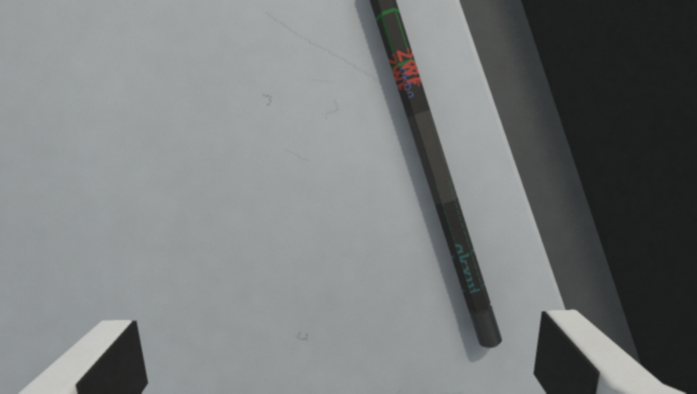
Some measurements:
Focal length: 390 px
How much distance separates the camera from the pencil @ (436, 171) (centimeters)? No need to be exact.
13 centimeters
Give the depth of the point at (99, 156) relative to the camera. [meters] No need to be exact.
0.14 meters
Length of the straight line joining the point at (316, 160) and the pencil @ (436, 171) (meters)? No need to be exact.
0.04 meters
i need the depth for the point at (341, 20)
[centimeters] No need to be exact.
13 centimeters
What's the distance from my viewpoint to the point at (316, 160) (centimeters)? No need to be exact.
14 centimeters
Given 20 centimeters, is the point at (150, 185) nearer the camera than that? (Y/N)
Y
